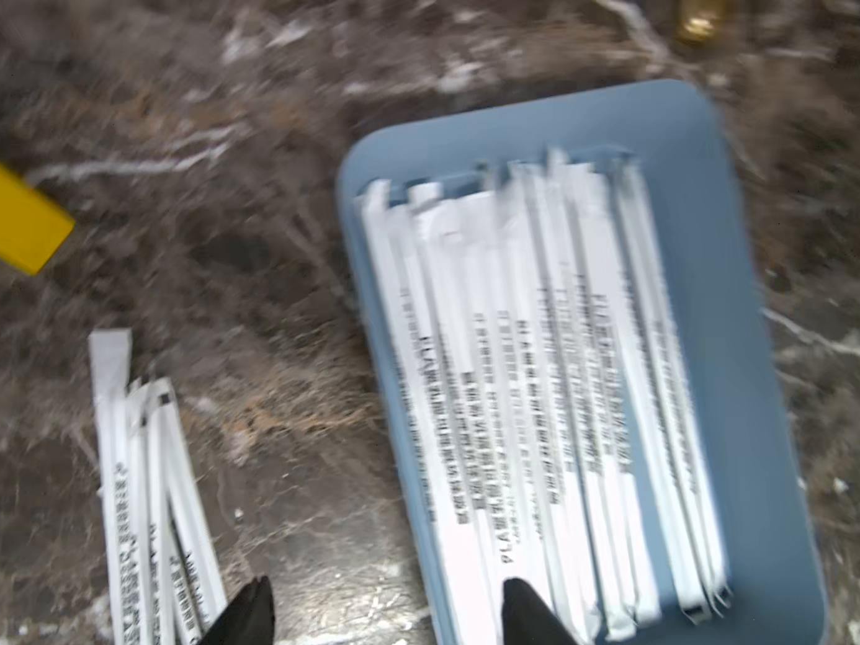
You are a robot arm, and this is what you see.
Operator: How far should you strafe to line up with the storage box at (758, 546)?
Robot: 20.1cm to the right
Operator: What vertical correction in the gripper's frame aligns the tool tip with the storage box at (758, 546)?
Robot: 9.3cm down
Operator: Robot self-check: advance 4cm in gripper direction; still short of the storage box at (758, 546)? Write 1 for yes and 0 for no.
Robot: 1
